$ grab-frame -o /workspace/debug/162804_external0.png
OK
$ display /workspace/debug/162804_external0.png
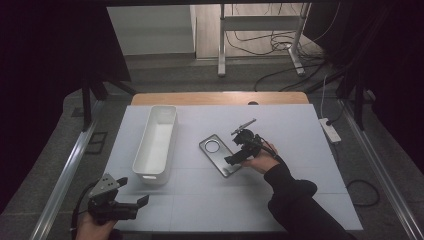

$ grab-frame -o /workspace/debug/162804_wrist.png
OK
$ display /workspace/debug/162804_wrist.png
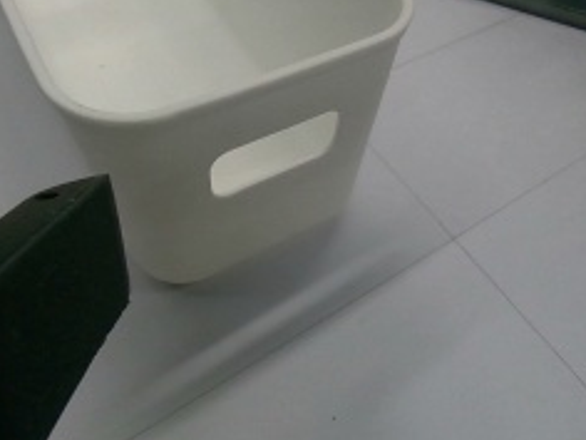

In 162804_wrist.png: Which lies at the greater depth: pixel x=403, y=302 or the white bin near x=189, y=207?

Pixel x=403, y=302

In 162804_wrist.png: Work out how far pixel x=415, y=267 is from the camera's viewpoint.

Approximately 208 millimeters

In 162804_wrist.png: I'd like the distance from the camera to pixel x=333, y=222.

Approximately 219 millimeters

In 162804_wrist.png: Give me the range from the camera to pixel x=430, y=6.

Approximately 301 millimeters

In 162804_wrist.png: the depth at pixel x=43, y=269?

Approximately 74 millimeters

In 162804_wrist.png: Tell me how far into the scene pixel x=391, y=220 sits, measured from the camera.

Approximately 220 millimeters

